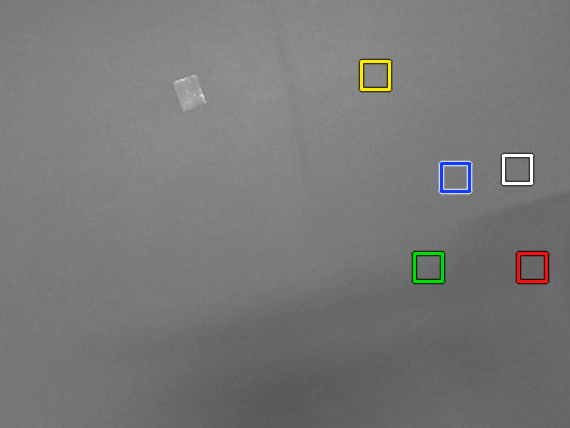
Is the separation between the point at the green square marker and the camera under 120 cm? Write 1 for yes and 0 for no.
1
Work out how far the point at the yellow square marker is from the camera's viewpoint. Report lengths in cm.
approx. 56.4 cm
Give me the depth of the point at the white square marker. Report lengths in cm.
approx. 56.9 cm
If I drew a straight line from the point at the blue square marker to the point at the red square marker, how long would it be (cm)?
approx. 11.8 cm
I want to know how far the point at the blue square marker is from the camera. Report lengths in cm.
approx. 57.0 cm
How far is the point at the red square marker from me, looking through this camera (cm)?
approx. 57.6 cm
